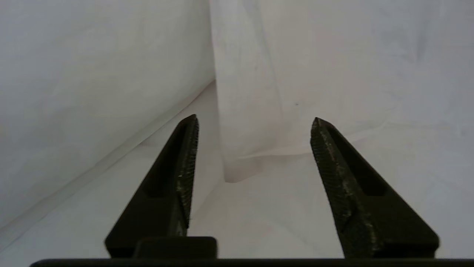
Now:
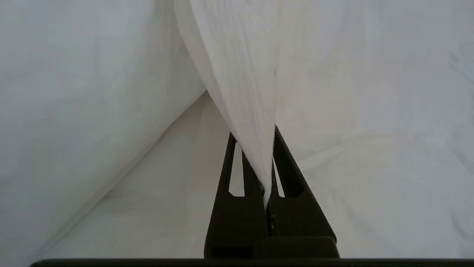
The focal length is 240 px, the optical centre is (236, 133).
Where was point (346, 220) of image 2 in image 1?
hidden
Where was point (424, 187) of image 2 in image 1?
[445, 184]
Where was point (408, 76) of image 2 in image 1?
[464, 67]
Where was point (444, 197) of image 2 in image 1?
[466, 197]
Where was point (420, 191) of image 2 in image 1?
[438, 187]
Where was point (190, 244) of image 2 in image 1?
[202, 191]
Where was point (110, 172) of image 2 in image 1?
[143, 120]
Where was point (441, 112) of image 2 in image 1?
out of view
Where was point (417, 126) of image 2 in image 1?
[458, 121]
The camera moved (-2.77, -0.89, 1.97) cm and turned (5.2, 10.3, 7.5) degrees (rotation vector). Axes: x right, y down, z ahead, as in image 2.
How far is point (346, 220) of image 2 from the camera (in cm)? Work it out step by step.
Match in image 1: hidden, so can't triangulate
Depth by eye ≈ 22.5 cm
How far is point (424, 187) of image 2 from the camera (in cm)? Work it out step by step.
Match in image 1: (445, 184)
Lens distortion: too large to triangulate
Depth by eye ≈ 25.4 cm
